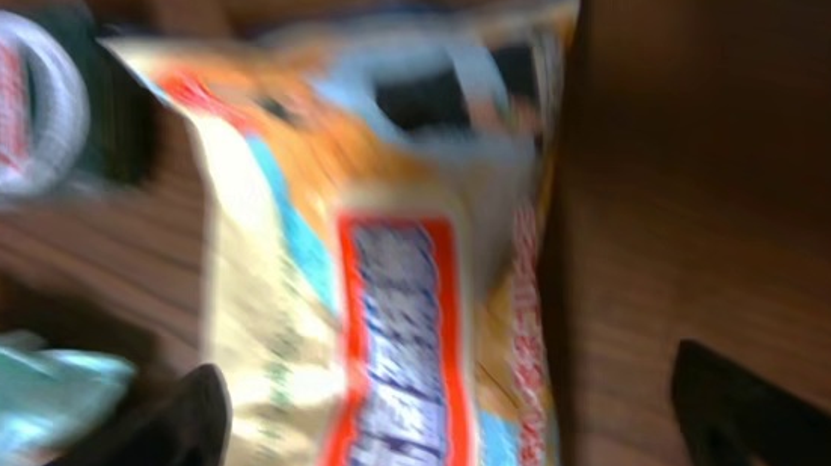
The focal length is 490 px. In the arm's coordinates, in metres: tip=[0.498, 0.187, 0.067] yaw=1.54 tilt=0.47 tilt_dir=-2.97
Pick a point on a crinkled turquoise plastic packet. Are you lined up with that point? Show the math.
Crinkled turquoise plastic packet: pixel (38, 395)
Where the gripper would land: (445, 364)
Offset right in the picture ≈ -0.136 m
Offset up in the picture ≈ -0.022 m
Picture right, in the arm's axes = (cos(yaw), sin(yaw)) = (cos(1.54), sin(1.54)) = (0.031, 1.000)
Picture up, in the arm's axes = (-sin(yaw), cos(yaw)) = (-1.000, 0.031)
Move = offset right × picture right + offset up × picture up = -0.136 × (0.031, 1.000) + (-0.022) × (-1.000, 0.031) = (0.018, -0.137) m
Target = tip + move = (0.498, 0.187) + (0.018, -0.137) = (0.516, 0.050) m
Length of the move = √(0.018² + (-0.137)²) = 0.138 m
Lined up (within 0.02 m)? 0.138 ≥ 0.02, so no
